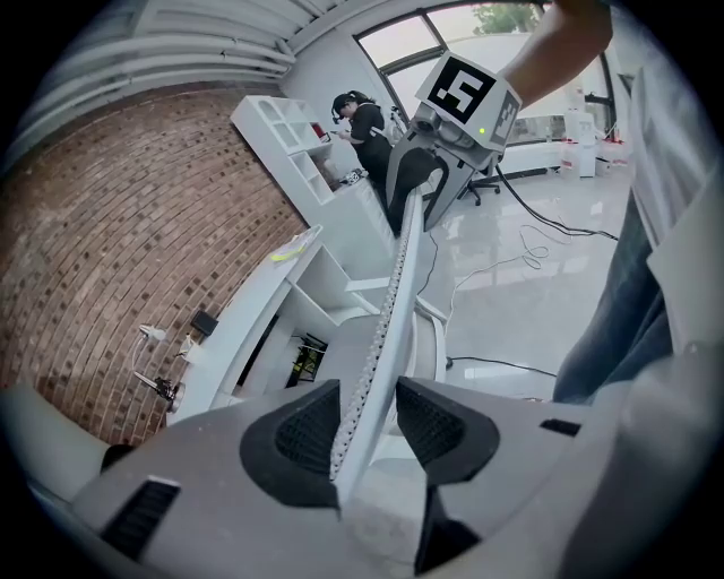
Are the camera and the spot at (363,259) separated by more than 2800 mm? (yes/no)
no
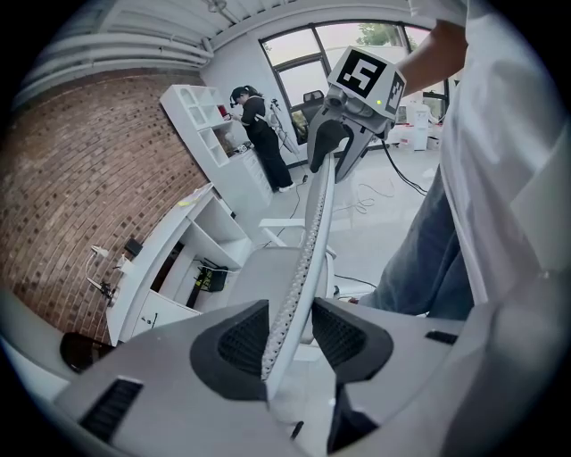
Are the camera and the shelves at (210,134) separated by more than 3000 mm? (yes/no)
no
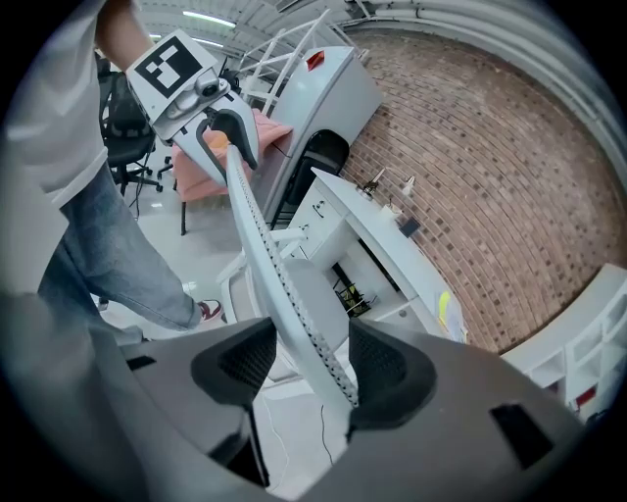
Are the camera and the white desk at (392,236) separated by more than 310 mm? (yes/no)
yes
